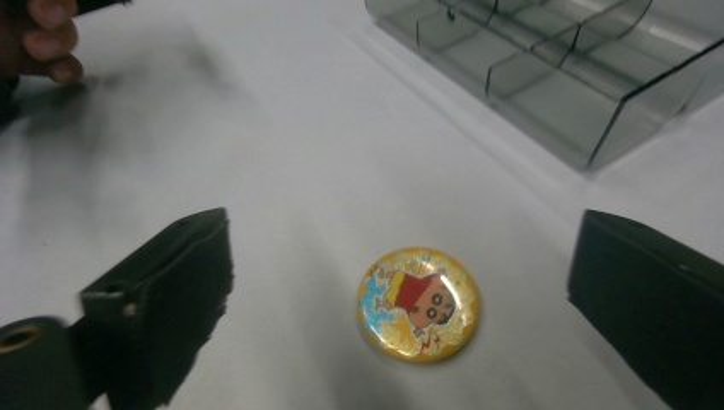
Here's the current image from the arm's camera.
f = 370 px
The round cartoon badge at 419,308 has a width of 4 centimetres.
